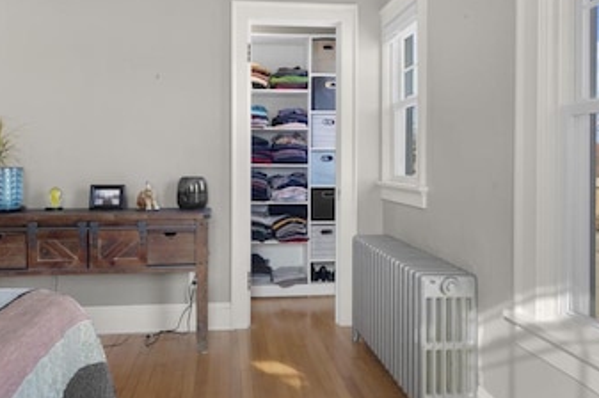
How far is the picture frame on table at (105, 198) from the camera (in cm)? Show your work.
Opposite edges: (89, 197), (125, 197)
Actual size ~ 22.5 cm
Size in pixels = 125 - 89 = 36 px
Focal length ~ 520 px
Depth = focal length * actual size / size in pixels = 520 * 22.5 / 36 = 325.0 cm
